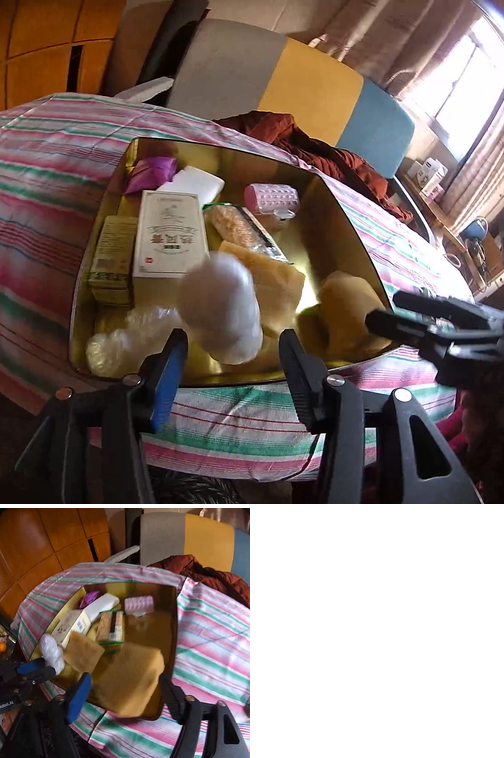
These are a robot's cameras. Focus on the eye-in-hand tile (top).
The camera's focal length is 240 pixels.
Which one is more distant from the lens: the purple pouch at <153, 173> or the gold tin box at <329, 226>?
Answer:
gold tin box
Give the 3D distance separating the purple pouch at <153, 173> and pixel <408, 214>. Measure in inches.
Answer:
35.0
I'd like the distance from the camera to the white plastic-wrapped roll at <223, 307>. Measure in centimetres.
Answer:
10.5
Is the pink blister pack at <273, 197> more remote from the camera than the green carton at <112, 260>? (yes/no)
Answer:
Yes
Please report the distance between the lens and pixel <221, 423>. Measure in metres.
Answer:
0.140
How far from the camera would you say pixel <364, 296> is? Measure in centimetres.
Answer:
20.3
